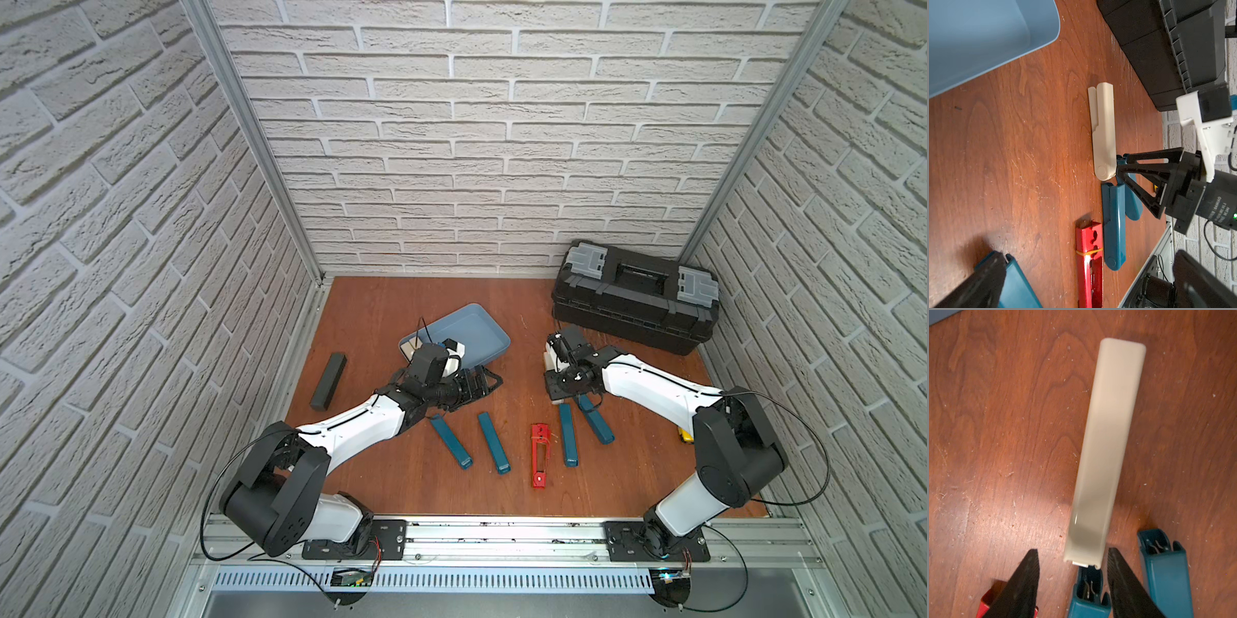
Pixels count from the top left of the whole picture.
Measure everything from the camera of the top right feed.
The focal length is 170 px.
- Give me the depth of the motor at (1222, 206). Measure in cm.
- 17.3 centimetres, roughly.
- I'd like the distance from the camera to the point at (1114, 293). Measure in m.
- About 0.329 metres.
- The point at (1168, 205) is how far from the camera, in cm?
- The camera is 19.0 centimetres from the point at (1168, 205).
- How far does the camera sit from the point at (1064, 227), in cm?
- Looks like 23.8 centimetres.
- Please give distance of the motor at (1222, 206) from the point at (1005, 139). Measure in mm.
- My estimate is 236 millimetres.
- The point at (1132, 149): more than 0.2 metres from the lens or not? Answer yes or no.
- yes
